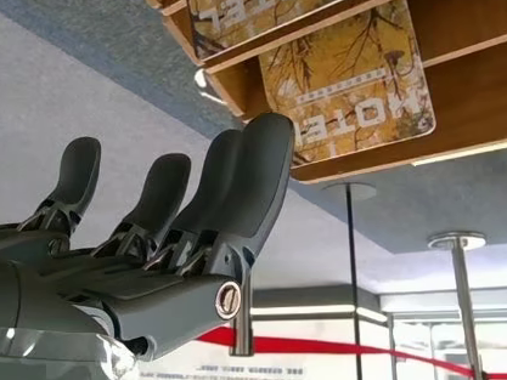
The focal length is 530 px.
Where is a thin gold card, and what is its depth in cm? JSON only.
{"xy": [344, 77], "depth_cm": 16.3}
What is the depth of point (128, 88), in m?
1.986
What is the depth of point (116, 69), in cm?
187.4
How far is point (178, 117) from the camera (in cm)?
218.1
